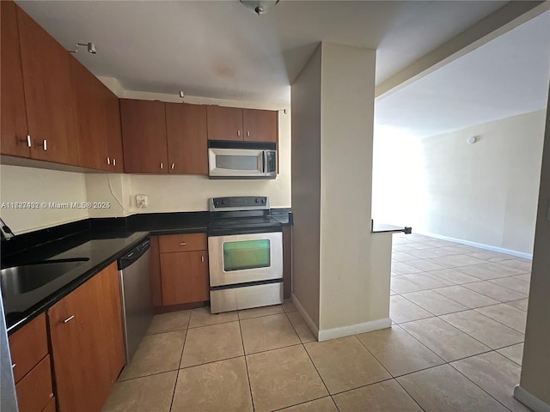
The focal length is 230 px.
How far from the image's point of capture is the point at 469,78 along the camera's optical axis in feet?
8.27

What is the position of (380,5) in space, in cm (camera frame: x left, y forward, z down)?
(-63, 138, -121)

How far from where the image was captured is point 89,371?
120 centimetres

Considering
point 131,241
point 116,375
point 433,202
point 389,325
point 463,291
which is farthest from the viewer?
point 433,202

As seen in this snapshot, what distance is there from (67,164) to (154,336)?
1541 millimetres

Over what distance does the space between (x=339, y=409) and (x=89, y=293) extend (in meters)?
1.56

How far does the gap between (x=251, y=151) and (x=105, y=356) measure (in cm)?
210

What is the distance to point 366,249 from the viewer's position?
78.2 inches

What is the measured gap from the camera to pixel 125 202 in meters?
2.54

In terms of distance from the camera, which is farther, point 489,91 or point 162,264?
point 489,91

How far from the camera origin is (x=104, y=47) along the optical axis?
5.78 feet

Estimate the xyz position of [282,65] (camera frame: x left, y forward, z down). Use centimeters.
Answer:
(-7, 206, -126)

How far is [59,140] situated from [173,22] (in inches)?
40.7

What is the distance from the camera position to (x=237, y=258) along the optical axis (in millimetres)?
2369

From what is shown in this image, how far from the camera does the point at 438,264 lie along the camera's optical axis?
3.74 metres

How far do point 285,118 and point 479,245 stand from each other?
4.76 meters

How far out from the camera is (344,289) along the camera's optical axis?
1973 mm

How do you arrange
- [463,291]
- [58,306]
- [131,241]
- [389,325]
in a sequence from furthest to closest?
[463,291] → [389,325] → [131,241] → [58,306]

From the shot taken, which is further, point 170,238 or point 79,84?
point 170,238

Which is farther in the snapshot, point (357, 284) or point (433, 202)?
point (433, 202)

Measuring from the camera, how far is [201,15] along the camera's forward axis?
4.72 ft

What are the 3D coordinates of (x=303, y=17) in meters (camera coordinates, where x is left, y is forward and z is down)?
(-0.18, 1.47, -1.21)

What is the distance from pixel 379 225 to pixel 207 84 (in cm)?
227
